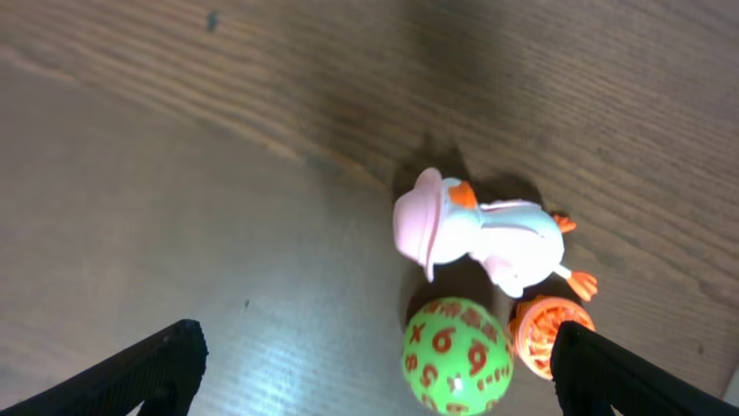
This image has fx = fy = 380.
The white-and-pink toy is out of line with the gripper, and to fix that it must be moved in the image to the left.
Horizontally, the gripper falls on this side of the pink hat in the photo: left
